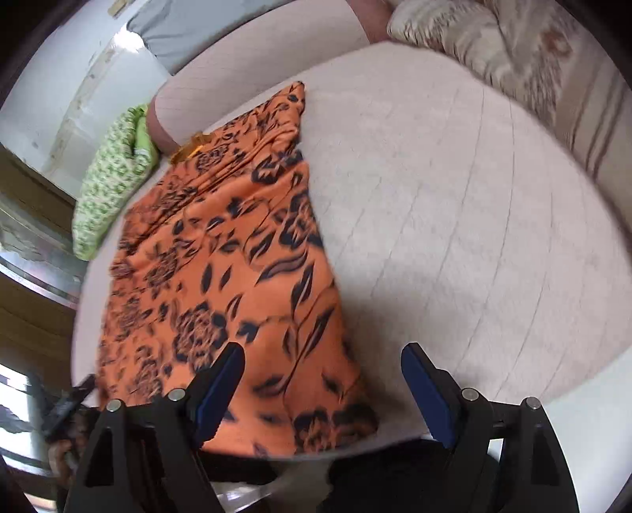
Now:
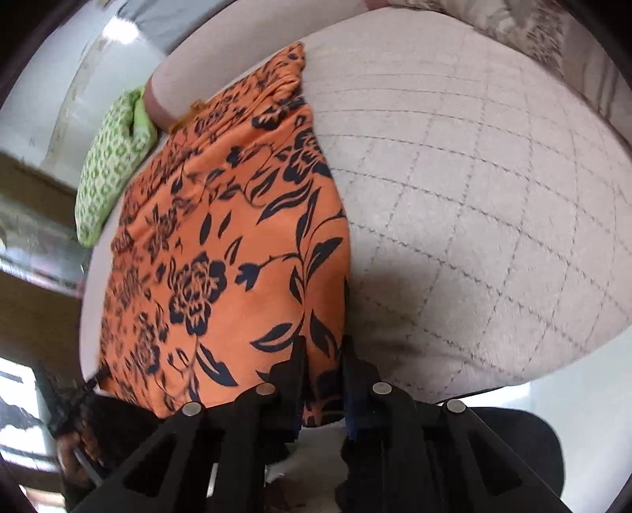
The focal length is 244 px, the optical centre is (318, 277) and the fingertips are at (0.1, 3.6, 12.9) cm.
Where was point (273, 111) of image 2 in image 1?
[271, 165]
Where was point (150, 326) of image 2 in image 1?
[153, 360]
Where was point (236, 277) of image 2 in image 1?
[237, 331]
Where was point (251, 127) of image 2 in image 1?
[251, 181]
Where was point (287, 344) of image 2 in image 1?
[280, 391]
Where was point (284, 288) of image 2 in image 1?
[279, 345]
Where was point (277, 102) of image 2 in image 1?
[275, 152]
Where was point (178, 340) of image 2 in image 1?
[182, 378]
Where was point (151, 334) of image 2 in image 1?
[154, 368]
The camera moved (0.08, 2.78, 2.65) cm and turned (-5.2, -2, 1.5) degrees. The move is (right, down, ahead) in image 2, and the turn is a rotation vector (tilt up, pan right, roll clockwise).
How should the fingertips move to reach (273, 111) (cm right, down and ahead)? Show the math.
In image 1: (271, 165)
Lens distortion: too large to triangulate
Depth by eye ≈ 19.3 cm
Right of the camera ≈ -4.4 cm
Down from the camera ≈ -16.1 cm
From the fingertips = (right, down, depth) - fingertips = (-4.4, -16.1, 19.3) - (0.1, 3.6, 12.9) = (-4.5, -19.7, 6.4) cm
Is that point where the fingertips would close? no
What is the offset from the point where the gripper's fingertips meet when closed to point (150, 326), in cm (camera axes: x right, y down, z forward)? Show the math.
In image 1: (153, 360)
Lens distortion: too large to triangulate
Depth by eye ≈ 21.3 cm
Right of the camera ≈ -18.0 cm
Down from the camera ≈ 5.2 cm
From the fingertips = (right, down, depth) - fingertips = (-18.0, 5.2, 21.3) - (0.1, 3.6, 12.9) = (-18.1, 1.6, 8.4) cm
Is that point where the fingertips would close? no
